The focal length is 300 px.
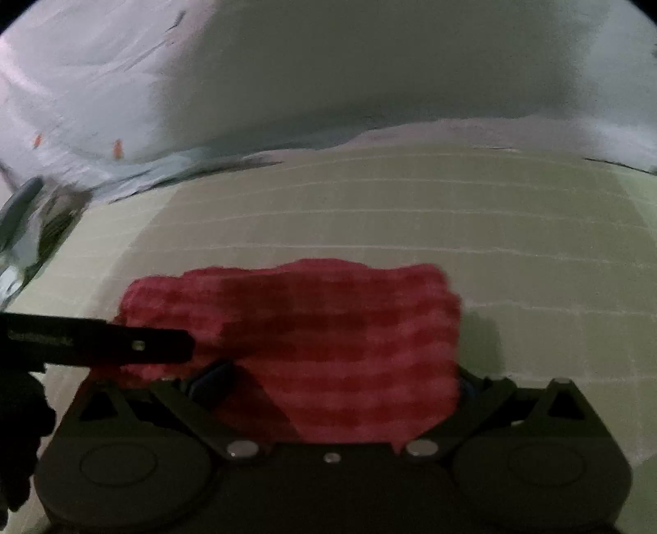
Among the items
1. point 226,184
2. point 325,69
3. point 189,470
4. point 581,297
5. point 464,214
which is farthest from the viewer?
point 226,184

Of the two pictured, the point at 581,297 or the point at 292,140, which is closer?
the point at 581,297

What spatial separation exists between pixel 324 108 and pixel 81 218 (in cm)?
63.5

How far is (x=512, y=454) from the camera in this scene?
46mm

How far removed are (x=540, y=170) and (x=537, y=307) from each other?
14.4cm

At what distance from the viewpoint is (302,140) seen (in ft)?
1.098

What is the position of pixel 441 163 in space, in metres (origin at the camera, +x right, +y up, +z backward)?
(0.107, 0.107, -0.244)

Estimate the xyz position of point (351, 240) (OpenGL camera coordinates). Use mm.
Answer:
(20, 29, -210)

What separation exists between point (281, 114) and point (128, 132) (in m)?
0.284

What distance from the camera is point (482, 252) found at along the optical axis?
175mm

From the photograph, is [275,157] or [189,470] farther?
[275,157]

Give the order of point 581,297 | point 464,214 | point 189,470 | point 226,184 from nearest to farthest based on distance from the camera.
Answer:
point 189,470
point 581,297
point 464,214
point 226,184

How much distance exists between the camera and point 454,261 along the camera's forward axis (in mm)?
177

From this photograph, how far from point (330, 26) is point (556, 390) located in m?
0.320

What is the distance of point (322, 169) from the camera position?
0.954 feet

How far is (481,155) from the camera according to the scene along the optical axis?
23.7 centimetres

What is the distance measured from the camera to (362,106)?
0.922 feet

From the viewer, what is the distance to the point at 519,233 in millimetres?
174

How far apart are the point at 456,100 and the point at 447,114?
0.77 inches

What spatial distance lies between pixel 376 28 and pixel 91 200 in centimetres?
74.1

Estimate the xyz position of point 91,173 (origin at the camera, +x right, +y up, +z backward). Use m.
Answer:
(-0.514, 0.240, -0.493)

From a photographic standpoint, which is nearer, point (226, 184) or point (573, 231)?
point (573, 231)

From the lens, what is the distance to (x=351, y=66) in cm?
24.6
